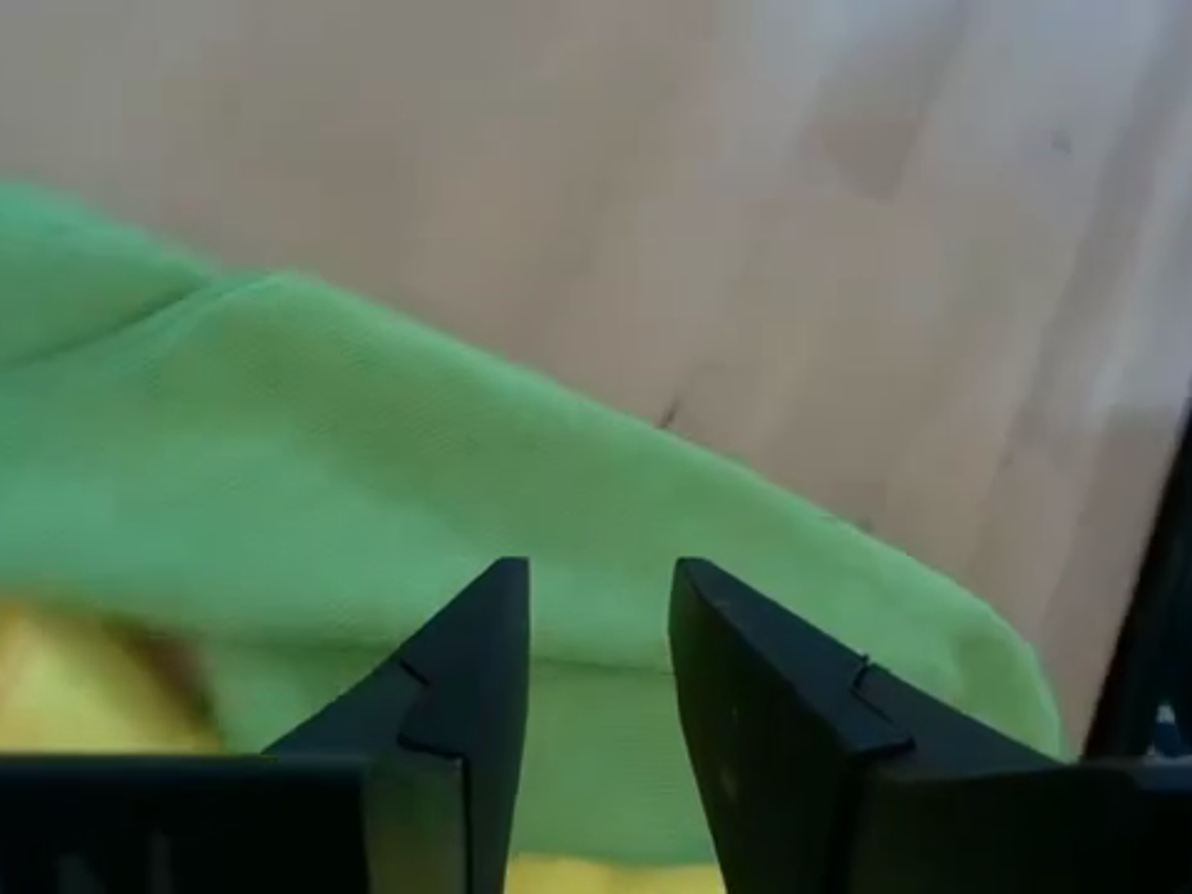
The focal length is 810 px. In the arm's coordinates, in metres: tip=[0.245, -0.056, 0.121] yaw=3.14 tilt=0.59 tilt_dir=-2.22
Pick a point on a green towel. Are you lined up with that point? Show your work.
Green towel: pixel (346, 497)
Spot straight below the gripper: (414, 573)
Error right in the picture: about -0.018 m
Error up in the picture: about 0.019 m
Picture right, in the arm's axes = (cos(yaw), sin(yaw)) = (cos(3.14), sin(3.14)) = (-1.000, 0.002)
Picture up, in the arm's axes = (-sin(yaw), cos(yaw)) = (-0.002, -1.000)
Move = error right * picture right + error up * picture up = -0.018 * (-1.000, 0.002) + 0.019 * (-0.002, -1.000) = (0.018, -0.019) m
New position = tip + move = (0.245, -0.056) + (0.018, -0.019) = (0.263, -0.075) m
Length of the move = sqrt(0.018^2 + (-0.019)^2) = 0.026 m
Lined up (within 0.02 m)? 0.026 >= 0.02, so no
